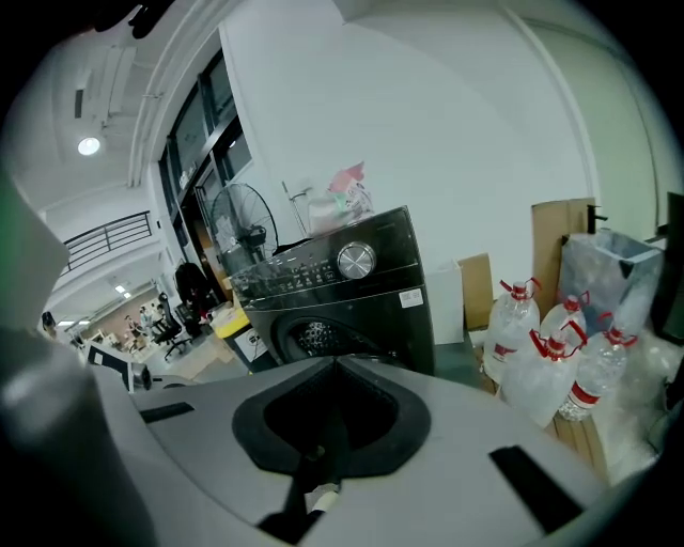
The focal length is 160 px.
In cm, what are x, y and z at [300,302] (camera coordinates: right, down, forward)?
(-9.3, 6.3, 39.0)

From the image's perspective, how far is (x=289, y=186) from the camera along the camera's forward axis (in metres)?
1.073

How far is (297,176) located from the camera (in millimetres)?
1024

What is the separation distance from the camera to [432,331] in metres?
0.303

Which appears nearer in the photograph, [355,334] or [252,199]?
[355,334]

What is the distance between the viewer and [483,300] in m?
0.821

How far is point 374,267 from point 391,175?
2.723 ft

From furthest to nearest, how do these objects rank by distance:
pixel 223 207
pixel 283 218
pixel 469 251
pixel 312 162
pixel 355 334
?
pixel 223 207 > pixel 283 218 > pixel 312 162 > pixel 469 251 > pixel 355 334

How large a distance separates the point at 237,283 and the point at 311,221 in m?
0.356

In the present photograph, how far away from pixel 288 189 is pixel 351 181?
942 millimetres

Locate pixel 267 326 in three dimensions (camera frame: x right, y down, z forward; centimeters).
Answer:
(-24.3, 16.8, 51.7)

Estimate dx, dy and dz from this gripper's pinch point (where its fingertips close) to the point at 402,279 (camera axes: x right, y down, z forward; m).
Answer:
(0.121, -0.050, 0.171)

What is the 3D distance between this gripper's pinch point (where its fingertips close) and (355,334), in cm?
28.1

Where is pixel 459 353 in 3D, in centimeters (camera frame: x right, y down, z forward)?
(72.8, 45.7, 78.9)

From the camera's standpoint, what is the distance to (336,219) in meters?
0.312

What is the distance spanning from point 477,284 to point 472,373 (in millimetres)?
518

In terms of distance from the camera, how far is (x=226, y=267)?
2335 millimetres

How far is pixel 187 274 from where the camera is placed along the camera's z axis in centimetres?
239.9

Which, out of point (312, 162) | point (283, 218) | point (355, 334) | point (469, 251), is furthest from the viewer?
point (283, 218)

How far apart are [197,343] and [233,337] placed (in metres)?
2.458

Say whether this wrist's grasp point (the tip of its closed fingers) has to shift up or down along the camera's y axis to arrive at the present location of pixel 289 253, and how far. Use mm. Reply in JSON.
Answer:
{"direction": "up", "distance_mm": 106}

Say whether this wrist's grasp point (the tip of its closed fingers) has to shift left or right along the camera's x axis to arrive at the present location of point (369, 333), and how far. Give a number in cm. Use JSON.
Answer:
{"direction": "right", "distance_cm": 7.7}

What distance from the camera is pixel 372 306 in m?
0.320

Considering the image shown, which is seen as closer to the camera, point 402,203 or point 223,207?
point 402,203

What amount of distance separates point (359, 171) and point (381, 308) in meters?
0.356

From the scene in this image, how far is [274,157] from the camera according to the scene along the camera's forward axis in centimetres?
101.7

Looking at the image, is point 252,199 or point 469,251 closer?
point 469,251
